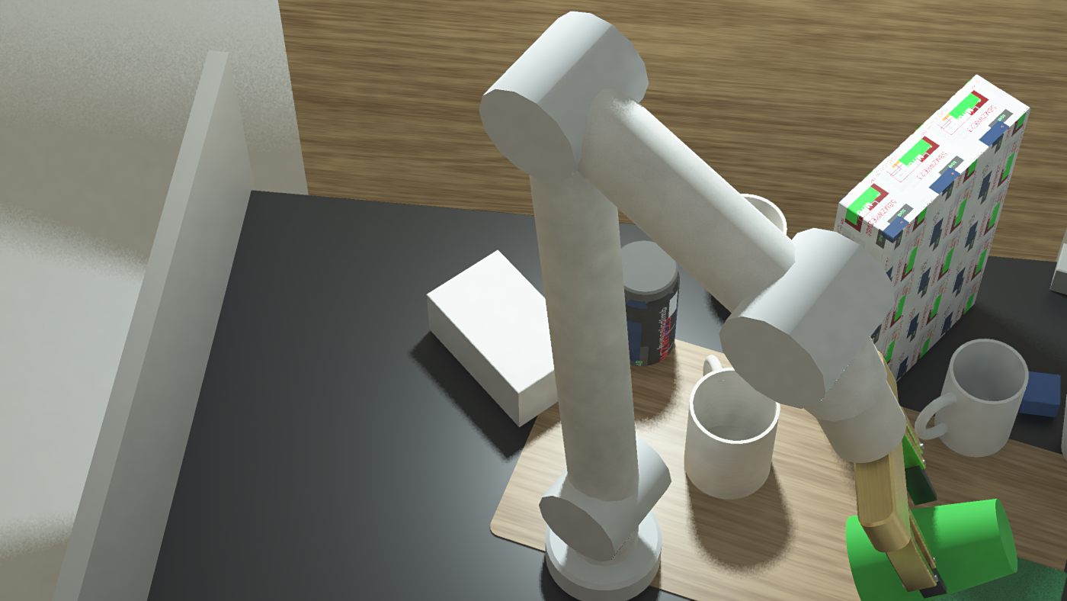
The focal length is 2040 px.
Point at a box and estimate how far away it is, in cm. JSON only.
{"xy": [936, 215], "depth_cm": 172.8}
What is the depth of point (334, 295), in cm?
200.9
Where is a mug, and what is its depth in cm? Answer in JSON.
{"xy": [969, 414], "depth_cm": 184.2}
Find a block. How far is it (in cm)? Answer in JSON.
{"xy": [1041, 395], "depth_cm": 190.8}
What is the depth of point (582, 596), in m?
1.80
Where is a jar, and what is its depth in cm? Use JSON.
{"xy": [649, 301], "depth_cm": 187.0}
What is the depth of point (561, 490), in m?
1.71
